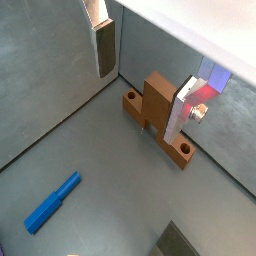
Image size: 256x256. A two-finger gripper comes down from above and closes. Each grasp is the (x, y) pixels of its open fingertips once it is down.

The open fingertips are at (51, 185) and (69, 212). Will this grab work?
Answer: Yes

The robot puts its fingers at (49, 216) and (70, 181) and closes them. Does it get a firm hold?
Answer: No

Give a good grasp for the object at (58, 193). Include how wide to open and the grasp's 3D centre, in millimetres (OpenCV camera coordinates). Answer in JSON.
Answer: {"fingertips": [[51, 191], [63, 212]], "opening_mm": 39, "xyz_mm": [-121, 97, 277]}

